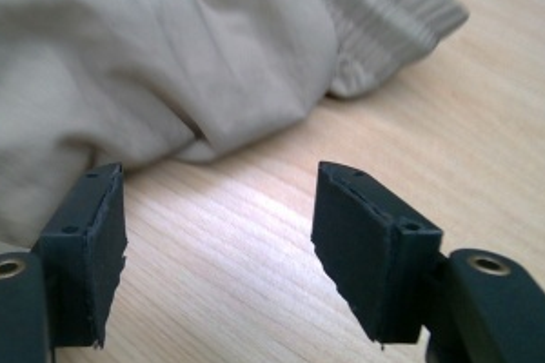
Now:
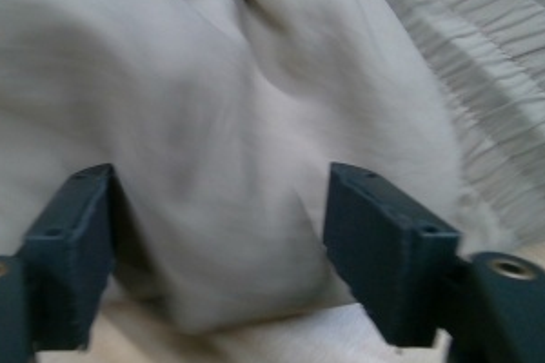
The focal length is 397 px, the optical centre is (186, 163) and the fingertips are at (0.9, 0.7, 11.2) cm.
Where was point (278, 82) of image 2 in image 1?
[216, 7]
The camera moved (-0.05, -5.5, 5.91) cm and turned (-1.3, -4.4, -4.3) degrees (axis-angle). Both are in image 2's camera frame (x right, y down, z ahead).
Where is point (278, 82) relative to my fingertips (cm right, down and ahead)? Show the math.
In image 1: (216, 7)
Lens distortion: small
With the camera's turn undone = (216, 7) rotated by (1.3, 4.4, 4.3) degrees = (260, -1)
Shift in y = -1 - 82 = -83 px
Pixels from centre = -1 - 163 = -164 px
Depth = (focal length * move down - pixels from centre * move ahead) / shift = (397 * (-5.5) - (-164) * 5.91) / (-83) = (-2183.5 - (-969.24)) / (-83) = -1214.26 / (-83) = 14.6 cm
Right of the camera = (x - centre x) * depth / focal length = (278 - 186) * 14.6 / 397 = 3.4 cm
Down from the camera = (y - centre y) * depth / focal length = (82 - 163) * 14.6 / 397 = -3.0 cm
From the fingertips = (right, down, depth) - fingertips = (3.4, -3.0, 14.6) - (0.9, 0.7, 11.2) = (2.5, -3.7, 3.4) cm
Between the fingers? no
